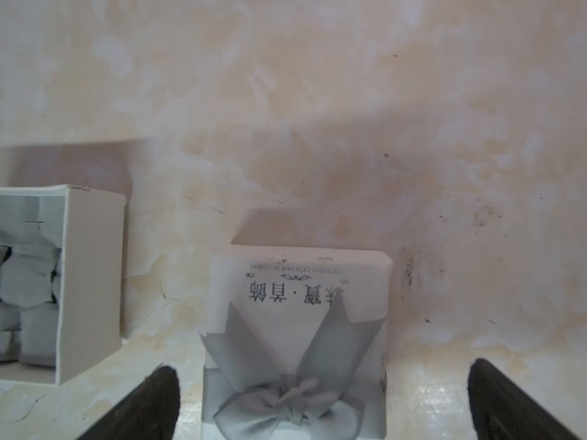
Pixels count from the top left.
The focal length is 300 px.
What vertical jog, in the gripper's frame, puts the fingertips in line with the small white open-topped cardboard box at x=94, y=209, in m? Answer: up by 0.030 m
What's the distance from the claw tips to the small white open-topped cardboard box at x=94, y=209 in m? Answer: 0.120 m
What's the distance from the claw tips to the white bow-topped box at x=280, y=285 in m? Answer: 0.038 m
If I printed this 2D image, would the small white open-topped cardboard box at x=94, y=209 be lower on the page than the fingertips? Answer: no
